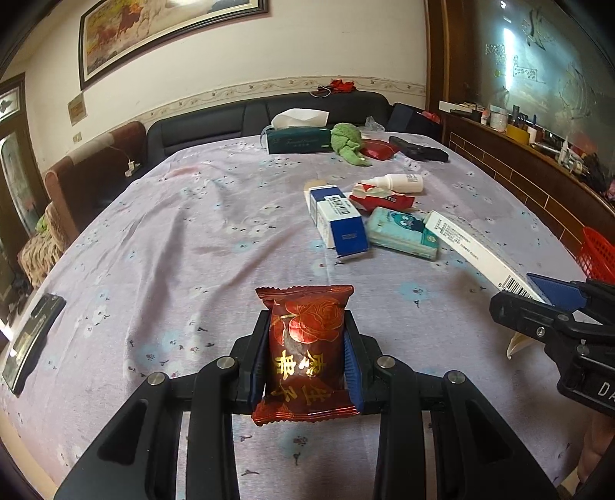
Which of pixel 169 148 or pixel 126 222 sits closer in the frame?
pixel 126 222

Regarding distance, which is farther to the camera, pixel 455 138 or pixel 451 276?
pixel 455 138

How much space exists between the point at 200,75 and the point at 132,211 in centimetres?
166.0

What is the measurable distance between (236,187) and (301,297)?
12.59 inches

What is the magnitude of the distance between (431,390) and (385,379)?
0.02 m

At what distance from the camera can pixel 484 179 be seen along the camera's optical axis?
0.39 metres

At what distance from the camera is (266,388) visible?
89 mm

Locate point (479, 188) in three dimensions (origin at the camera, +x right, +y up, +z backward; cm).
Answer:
(34.9, 13.6, -36.7)

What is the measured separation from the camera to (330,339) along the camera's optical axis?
9.4cm

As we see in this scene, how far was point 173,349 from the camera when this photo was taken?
0.511ft

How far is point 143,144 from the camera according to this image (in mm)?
1407

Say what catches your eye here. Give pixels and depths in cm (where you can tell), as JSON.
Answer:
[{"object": "phone", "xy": [32, 339]}, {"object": "red snack packet", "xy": [306, 352], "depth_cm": 8.9}, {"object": "red basket", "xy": [598, 254]}, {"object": "lilac flowered tablecloth", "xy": [173, 238], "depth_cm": 26.1}]

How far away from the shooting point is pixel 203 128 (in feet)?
4.41

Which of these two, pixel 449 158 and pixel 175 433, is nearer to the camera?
pixel 175 433

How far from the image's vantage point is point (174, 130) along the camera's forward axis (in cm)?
134.1

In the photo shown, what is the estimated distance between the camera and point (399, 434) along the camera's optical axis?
0.04 m

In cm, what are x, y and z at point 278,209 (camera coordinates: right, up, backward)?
(-3.6, 6.2, -31.0)

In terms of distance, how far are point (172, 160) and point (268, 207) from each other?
0.48 metres
